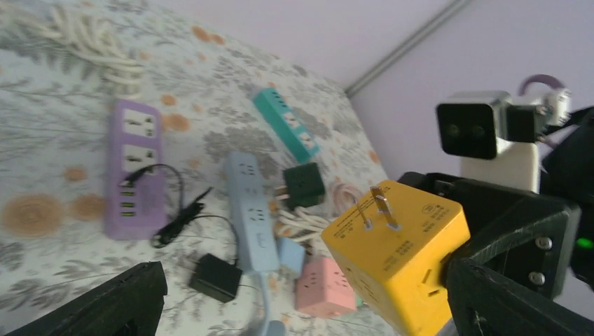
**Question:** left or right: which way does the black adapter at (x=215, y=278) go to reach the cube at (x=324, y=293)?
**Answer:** right

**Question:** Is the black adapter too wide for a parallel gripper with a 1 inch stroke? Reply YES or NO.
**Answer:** YES

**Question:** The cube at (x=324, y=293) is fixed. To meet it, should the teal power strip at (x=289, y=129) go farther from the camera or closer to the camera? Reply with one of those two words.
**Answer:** closer

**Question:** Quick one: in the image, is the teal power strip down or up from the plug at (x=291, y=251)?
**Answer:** up

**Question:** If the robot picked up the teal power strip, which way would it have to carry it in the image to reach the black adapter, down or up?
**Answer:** down

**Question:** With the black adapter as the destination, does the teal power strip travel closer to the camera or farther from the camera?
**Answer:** closer

